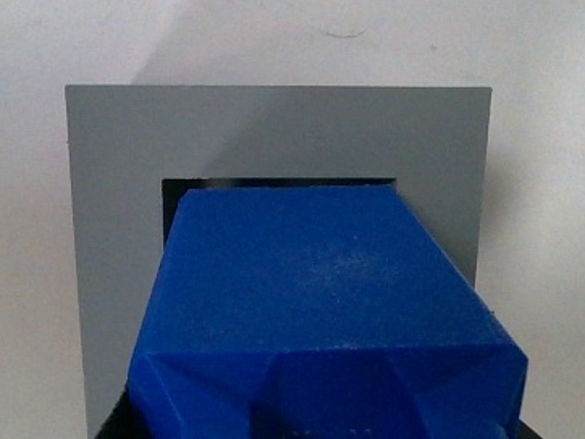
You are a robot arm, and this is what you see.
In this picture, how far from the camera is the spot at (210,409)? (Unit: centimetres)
6.8 centimetres

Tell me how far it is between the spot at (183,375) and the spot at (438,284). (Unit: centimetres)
3.8 centimetres

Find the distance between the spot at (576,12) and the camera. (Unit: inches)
9.0 inches

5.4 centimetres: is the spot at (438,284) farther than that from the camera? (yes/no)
yes

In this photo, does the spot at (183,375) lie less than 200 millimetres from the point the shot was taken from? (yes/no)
yes

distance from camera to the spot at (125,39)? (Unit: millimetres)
209 millimetres

